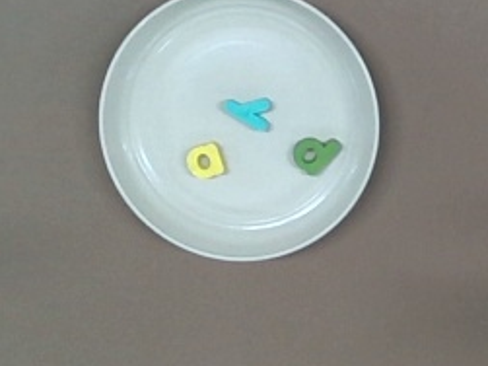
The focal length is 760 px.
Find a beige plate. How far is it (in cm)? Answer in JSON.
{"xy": [150, 176], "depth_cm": 55.8}
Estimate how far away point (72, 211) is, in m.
0.572
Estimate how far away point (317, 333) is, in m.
0.589
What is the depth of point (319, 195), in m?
0.559
